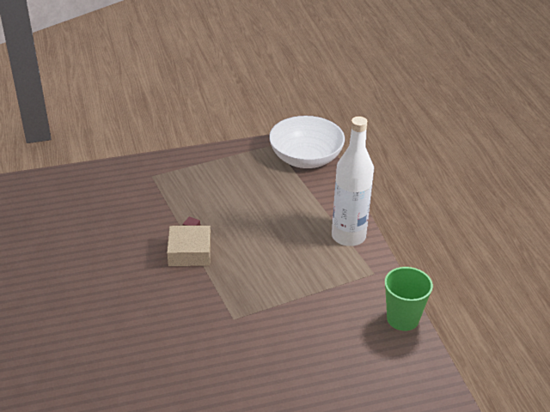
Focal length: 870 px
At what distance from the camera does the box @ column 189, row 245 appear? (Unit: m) about 1.82m
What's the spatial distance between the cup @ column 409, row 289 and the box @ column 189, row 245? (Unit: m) about 0.46m
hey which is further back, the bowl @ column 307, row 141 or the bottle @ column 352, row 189 the bowl
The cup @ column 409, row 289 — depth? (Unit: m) about 1.72m
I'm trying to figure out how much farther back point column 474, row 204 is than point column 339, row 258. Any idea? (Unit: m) about 1.38m
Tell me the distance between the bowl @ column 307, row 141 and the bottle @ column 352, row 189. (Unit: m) about 0.41m
